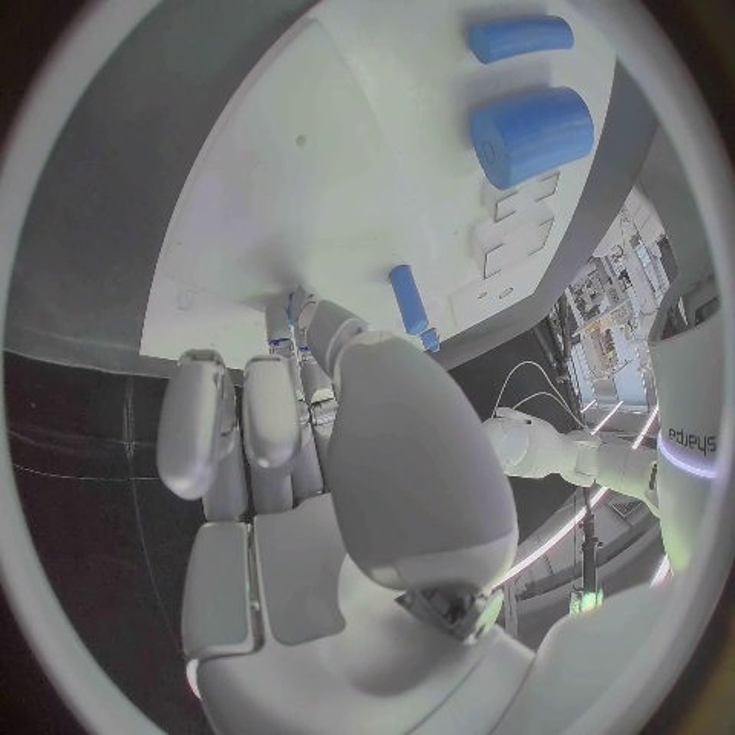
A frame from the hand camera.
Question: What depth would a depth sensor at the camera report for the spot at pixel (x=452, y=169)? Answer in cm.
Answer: 8.7

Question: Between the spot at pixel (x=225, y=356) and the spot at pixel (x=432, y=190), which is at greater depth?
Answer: spot at pixel (x=225, y=356)

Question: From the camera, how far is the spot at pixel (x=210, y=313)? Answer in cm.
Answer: 13.0

